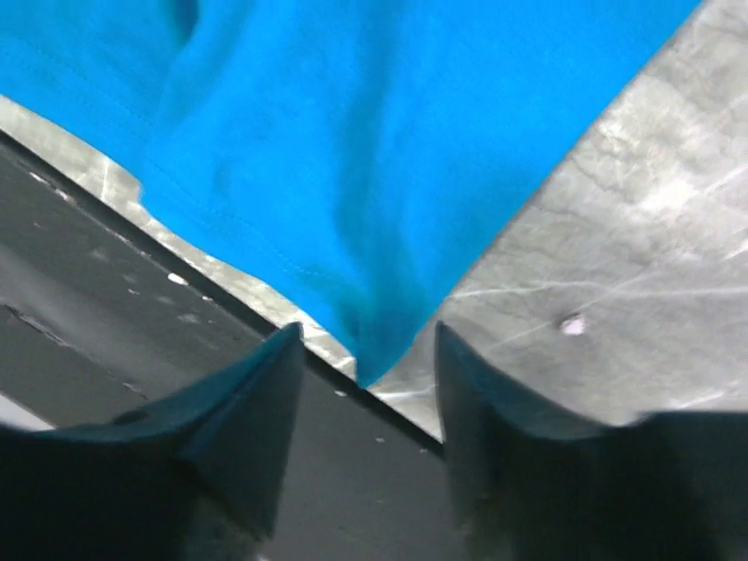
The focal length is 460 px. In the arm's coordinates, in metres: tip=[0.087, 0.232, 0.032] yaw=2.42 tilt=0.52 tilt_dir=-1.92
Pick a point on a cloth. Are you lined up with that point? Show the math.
Cloth: pixel (344, 146)
Where the gripper would land: (367, 333)
Error right in the image ≈ -0.005 m
Error up in the image ≈ 0.059 m
Image right, in the arm's axes = (cos(yaw), sin(yaw)) = (cos(2.42), sin(2.42)) = (-0.751, 0.661)
Image up, in the arm's axes = (-sin(yaw), cos(yaw)) = (-0.661, -0.751)
Move = error right × image right + error up × image up = -0.005 × (-0.751, 0.661) + 0.059 × (-0.661, -0.751) = (-0.035, -0.048) m
New position = tip + move = (0.087, 0.232) + (-0.035, -0.048) = (0.052, 0.184) m
Distance to move = √((-0.035)² + (-0.048)²) = 0.059 m
Lined up (within 0.02 m)? 0.059 ≥ 0.02, so no
